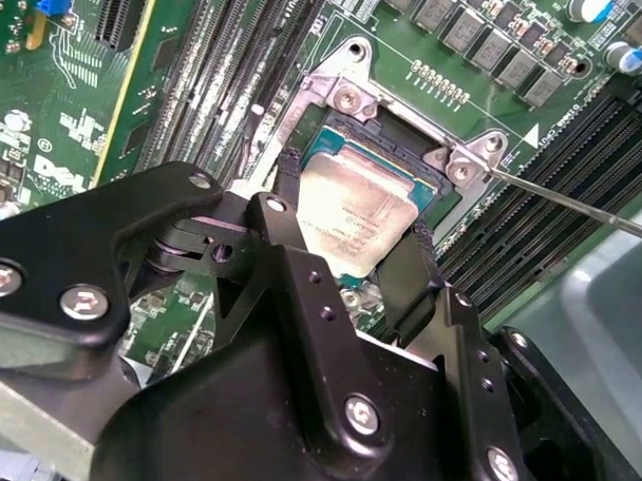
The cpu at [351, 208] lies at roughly 14.5 centimeters from the camera.
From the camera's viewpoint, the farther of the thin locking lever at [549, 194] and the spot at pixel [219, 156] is the spot at pixel [219, 156].
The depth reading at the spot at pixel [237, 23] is 12.6 centimeters.
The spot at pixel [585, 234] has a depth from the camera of 15.8 centimeters.
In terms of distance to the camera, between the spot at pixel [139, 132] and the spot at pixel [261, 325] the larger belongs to the spot at pixel [139, 132].
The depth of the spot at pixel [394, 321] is 13.4 centimeters.
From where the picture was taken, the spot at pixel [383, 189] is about 14.1 centimeters away.
